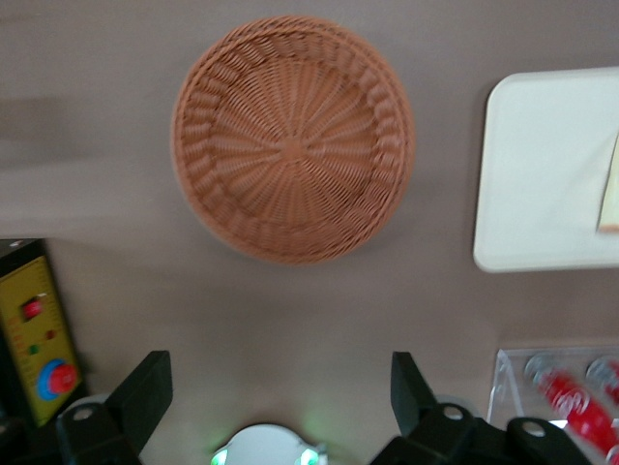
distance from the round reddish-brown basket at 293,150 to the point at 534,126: 32 cm
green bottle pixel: No green bottle visible
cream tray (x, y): 541,174
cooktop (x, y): No cooktop in view
